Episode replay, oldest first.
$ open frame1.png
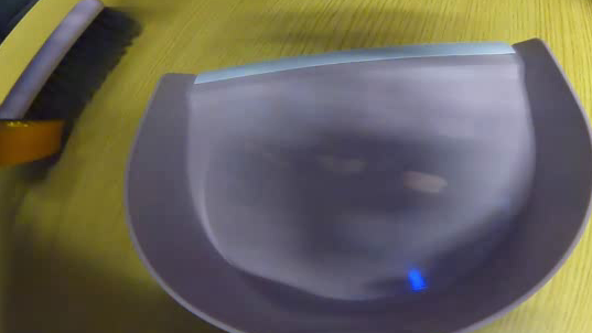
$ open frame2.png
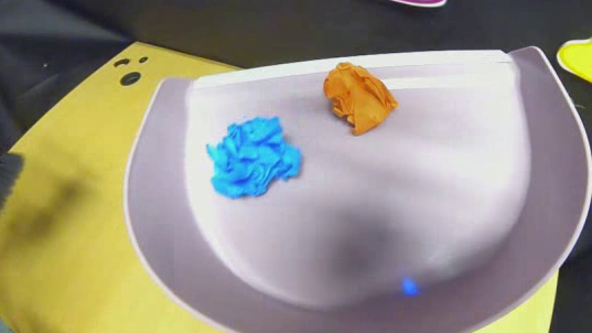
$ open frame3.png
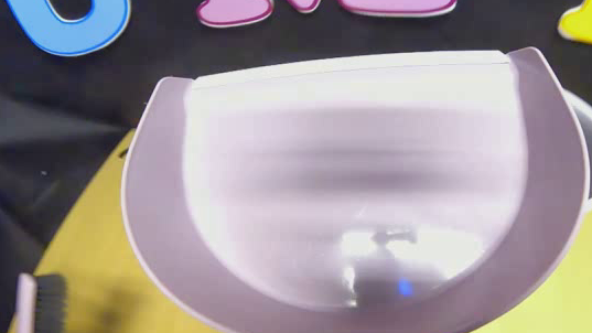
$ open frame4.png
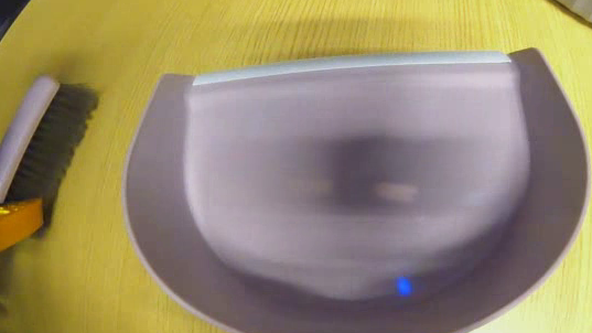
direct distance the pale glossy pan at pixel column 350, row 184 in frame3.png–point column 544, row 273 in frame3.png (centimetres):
10
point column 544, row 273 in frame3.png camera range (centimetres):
9
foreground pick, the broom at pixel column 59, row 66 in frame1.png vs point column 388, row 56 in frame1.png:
point column 388, row 56 in frame1.png
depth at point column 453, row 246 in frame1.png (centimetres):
13
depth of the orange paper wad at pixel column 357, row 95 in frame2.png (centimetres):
16
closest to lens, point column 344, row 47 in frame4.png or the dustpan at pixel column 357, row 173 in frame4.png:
dustpan at pixel column 357, row 173 in frame4.png
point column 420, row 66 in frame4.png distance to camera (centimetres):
16
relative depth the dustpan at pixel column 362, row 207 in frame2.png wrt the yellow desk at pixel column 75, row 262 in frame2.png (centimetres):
-16
